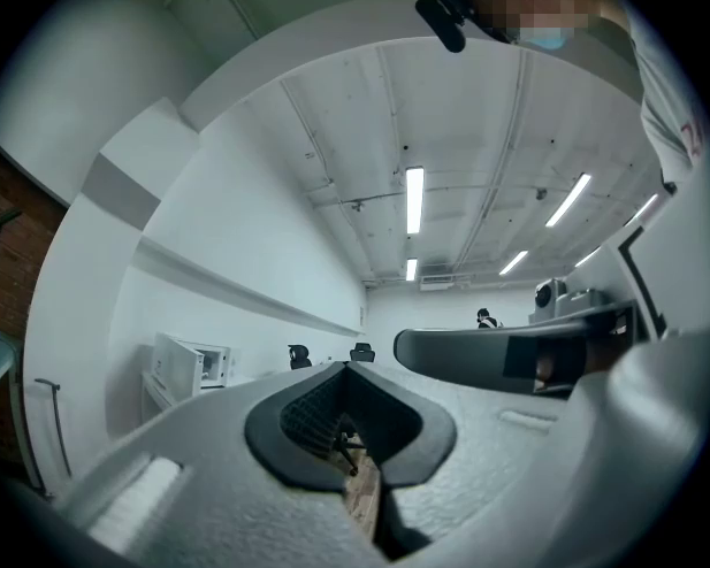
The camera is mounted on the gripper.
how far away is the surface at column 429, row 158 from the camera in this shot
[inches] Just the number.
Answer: 78.1
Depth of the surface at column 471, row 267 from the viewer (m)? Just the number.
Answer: 4.614
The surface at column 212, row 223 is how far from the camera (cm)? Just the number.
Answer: 95.9
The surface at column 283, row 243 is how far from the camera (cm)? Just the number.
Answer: 177.0
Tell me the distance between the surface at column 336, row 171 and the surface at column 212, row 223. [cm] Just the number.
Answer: 182.3
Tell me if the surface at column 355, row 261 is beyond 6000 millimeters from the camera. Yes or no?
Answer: no
